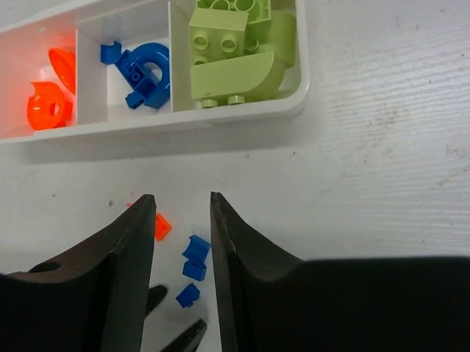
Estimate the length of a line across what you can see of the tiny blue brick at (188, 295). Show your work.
Real size ≈ 1.8 cm
Edges: (180, 304), (196, 288)
Apparent size = √((196 - 180)² + (304 - 288)²) = 23 px
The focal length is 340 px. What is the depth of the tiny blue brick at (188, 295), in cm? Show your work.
Depth = focal length · real size / apparent size = 340 · 1.8 / 23 = 26.6 cm
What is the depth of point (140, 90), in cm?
26.2
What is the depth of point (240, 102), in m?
0.185
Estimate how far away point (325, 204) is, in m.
0.222
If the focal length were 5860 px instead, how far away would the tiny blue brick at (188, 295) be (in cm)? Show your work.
Depth = focal length · real size / apparent size = 5860 · 1.8 / 23 = 458.6 cm
